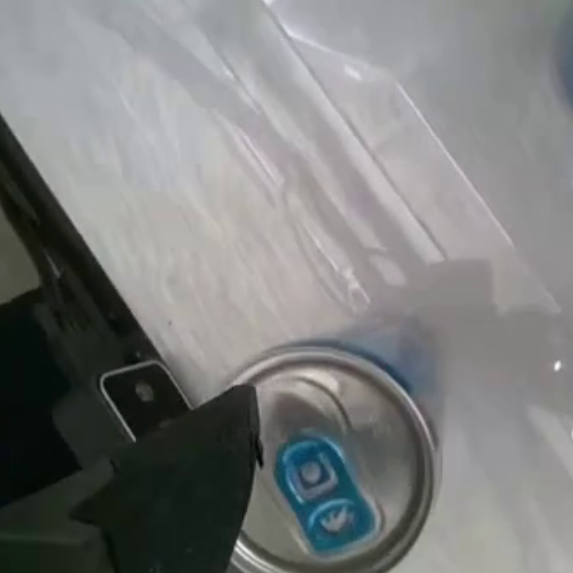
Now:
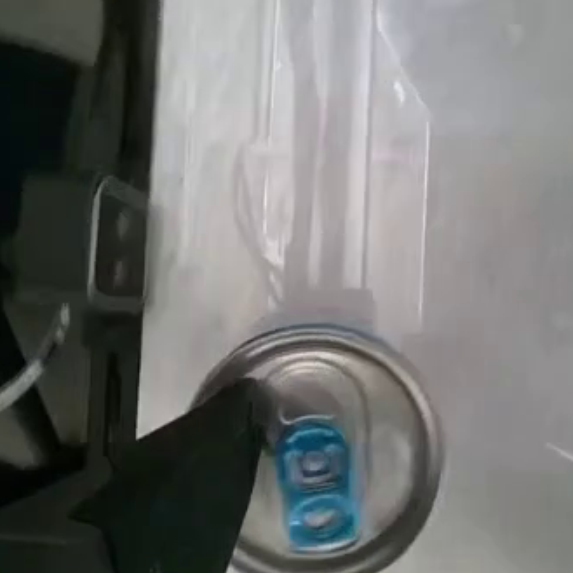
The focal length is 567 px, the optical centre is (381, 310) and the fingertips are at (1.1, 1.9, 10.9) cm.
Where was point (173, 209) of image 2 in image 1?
[178, 346]
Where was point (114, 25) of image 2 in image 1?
[37, 242]
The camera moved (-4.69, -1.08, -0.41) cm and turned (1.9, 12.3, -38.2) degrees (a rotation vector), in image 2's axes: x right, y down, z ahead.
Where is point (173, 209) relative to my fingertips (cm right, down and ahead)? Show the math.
Same point in image 1: (178, 346)
Lens distortion: small
With the camera's turn undone = (178, 346) rotated by (-1.9, -12.3, 38.2) degrees = (55, 179)
Shift in x = 55 - 173 = -118 px
Pixels from centre = 55 - 381 = -326 px
Depth = (focal length · move right - pixels from centre · move ahead) / shift = (567 · (-4.69) - (-326) · (-0.41)) / (-118) = (-2659.23 - 133.66) / (-118) = -2792.89 / (-118) = 23.7 cm
Right of the camera = (x - centre x) · depth / focal length = (173 - 381) · 23.7 / 567 = -8.7 cm
Down from the camera = (y - centre y) · depth / focal length = (209 - 310) · 23.7 / 567 = -4.2 cm
From the fingertips = (right, down, depth) - fingertips = (-8.7, -4.2, 23.7) - (1.1, 1.9, 10.9) = (-9.8, -6.1, 12.8) cm
Between the fingers? no
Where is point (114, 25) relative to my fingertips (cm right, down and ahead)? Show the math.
Same point in image 1: (37, 242)
Lens distortion: small
With the camera's turn undone = (37, 242) rotated by (-1.9, -12.3, 38.2) degrees = (-7, -18)
Shift in x = -7 - 114 = -121 px
Pixels from centre = -7 - 381 = -388 px
Depth = (focal length · move right - pixels from centre · move ahead) / shift = (567 · (-4.69) - (-388) · (-0.41)) / (-121) = (-2659.23 - 159.08) / (-121) = -2818.31 / (-121) = 23.3 cm
Right of the camera ≈ -11.1 cm
Down from the camera ≈ -11.9 cm
From the fingertips = (right, down, depth) - fingertips = (-11.1, -11.9, 23.3) - (1.1, 1.9, 10.9) = (-12.2, -13.8, 12.4) cm
Between the fingers? no
